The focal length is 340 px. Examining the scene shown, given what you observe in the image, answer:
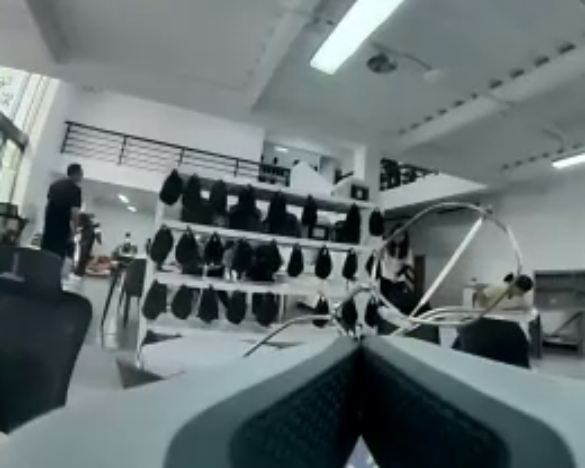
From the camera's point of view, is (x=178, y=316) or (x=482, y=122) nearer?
(x=178, y=316)

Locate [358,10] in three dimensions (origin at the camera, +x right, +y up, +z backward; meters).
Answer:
(0.310, 1.155, -1.491)

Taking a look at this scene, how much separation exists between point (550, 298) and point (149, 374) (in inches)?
218.40

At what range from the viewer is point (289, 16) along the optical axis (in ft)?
6.17

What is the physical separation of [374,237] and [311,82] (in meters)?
1.62

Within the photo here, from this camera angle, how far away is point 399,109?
127.28 inches

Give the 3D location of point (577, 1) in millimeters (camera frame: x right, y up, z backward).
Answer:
(1744, 1420, -1326)

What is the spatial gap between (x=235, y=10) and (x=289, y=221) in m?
1.76

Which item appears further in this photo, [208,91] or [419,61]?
[208,91]

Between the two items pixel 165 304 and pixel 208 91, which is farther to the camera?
pixel 208 91

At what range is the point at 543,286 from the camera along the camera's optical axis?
4.61m

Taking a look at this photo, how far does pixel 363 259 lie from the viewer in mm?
3143

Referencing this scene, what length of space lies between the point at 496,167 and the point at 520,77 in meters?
2.54

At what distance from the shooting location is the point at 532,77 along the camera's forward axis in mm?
2119

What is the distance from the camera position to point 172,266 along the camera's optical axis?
2668mm

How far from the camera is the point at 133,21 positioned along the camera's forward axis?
7.635ft

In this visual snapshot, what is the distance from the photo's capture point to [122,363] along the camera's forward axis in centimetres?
164.9

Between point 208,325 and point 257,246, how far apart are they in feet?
2.41

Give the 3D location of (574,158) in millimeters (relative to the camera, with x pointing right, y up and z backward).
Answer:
(3083, 734, -2869)

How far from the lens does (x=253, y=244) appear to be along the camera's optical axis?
2883 mm

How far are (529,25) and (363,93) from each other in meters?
1.65

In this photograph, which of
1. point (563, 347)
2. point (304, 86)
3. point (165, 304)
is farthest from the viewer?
point (563, 347)

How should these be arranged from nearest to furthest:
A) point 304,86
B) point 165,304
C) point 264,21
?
point 264,21
point 165,304
point 304,86
